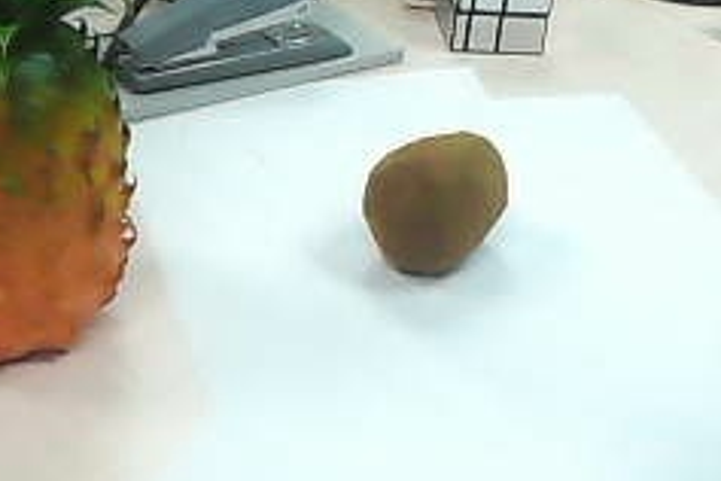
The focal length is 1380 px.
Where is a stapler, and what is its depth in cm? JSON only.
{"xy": [241, 25], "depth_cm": 73.8}
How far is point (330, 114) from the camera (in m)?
0.730
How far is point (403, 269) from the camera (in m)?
0.607
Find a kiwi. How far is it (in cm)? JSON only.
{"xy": [439, 193], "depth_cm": 58.6}
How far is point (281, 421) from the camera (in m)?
0.516
